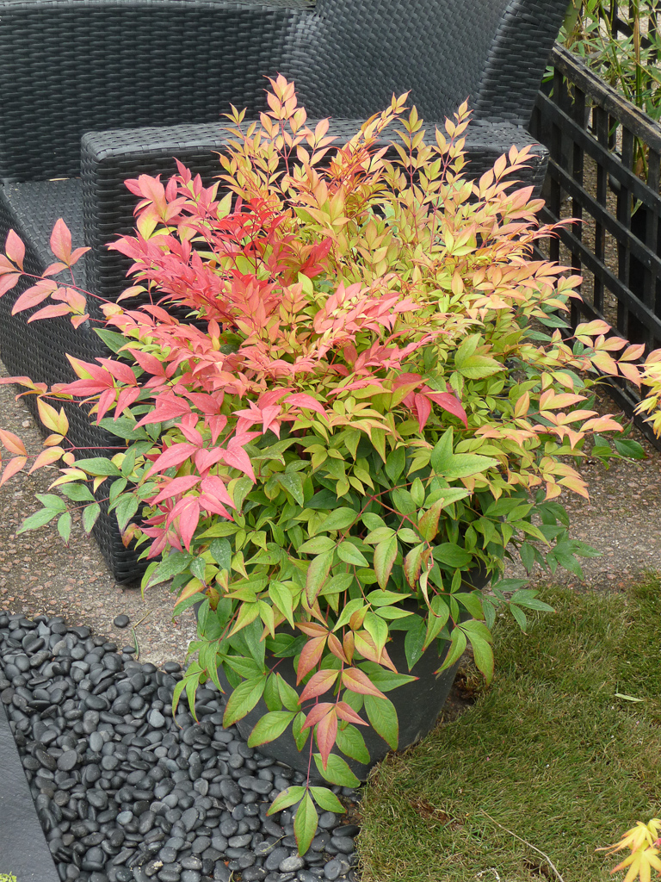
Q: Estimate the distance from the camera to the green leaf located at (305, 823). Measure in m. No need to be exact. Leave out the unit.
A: 1.6
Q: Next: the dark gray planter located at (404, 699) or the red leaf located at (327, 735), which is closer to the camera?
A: red leaf
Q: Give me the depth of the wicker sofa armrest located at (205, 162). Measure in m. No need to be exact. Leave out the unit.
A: 2.0
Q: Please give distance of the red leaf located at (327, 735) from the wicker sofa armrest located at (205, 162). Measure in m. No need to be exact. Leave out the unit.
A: 0.9
